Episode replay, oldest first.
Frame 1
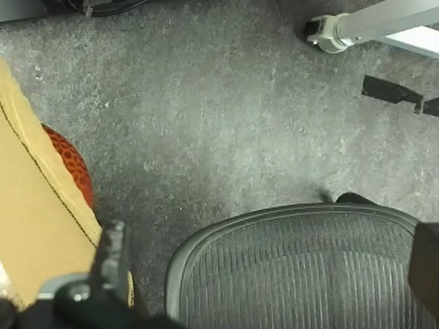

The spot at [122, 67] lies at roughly 117 cm from the camera.
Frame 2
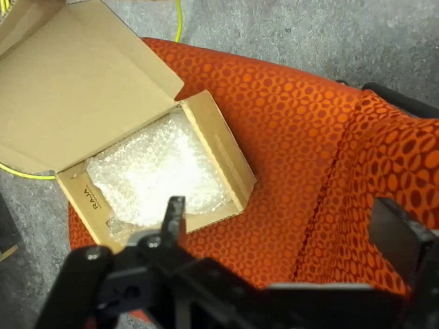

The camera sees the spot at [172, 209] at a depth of 14 cm.
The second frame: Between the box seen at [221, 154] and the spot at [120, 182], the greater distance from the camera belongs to the spot at [120, 182].
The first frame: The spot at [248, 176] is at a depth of 127 cm.
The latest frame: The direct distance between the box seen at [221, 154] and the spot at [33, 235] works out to 109 cm.
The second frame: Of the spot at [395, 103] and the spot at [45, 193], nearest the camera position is the spot at [395, 103].
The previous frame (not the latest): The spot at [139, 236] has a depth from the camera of 119 cm.
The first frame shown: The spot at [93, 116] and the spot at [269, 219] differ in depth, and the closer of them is the spot at [269, 219].
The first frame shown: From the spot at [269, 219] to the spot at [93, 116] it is 51 cm.
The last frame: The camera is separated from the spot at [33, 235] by 123 cm.
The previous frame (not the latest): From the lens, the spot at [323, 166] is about 133 cm away.
